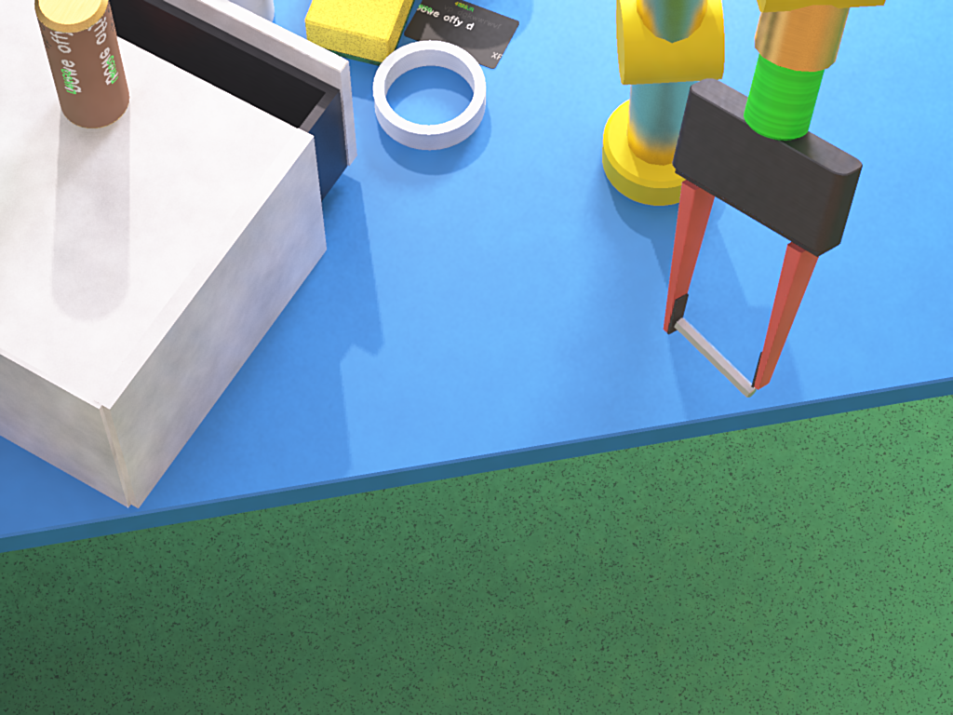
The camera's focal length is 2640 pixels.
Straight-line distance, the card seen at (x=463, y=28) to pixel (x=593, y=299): 0.3 m.
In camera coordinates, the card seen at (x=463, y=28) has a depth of 2.2 m.
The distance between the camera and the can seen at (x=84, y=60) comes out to 1.9 m.
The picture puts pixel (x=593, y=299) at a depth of 2.1 m.
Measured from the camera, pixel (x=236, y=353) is 2.1 m away.
